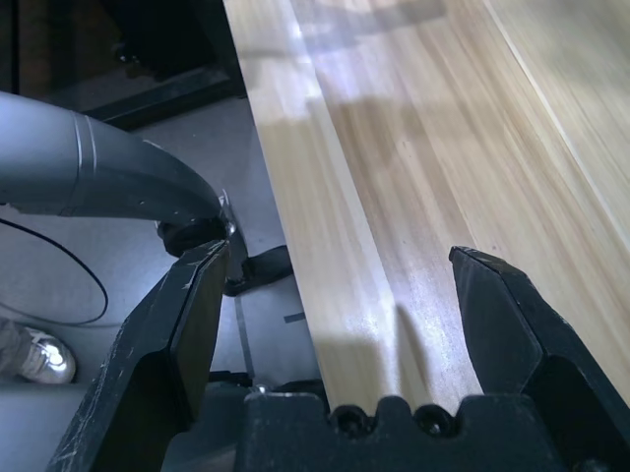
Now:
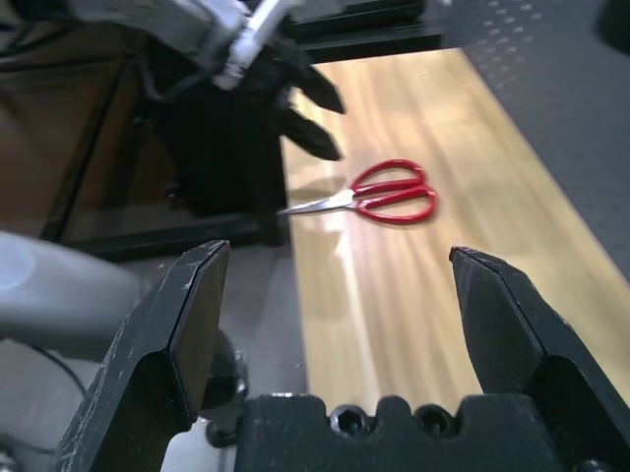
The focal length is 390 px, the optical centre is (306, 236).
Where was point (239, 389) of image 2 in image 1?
[231, 231]
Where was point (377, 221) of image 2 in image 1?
out of view
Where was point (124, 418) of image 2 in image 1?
on the gripper
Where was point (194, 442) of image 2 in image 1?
hidden
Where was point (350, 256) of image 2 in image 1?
[303, 31]
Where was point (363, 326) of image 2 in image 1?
[326, 105]
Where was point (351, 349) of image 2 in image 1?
[315, 130]
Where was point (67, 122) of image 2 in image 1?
out of view
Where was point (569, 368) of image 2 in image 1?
on the gripper
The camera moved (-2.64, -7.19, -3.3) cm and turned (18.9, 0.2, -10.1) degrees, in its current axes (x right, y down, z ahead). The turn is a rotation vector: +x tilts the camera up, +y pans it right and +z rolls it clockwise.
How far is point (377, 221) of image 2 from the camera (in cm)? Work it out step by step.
In image 1: out of view, so can't triangulate
Depth ≈ 40.1 cm
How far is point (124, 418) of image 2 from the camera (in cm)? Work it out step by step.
In image 1: it moves with the camera, so can't triangulate
Depth ≈ 7.0 cm
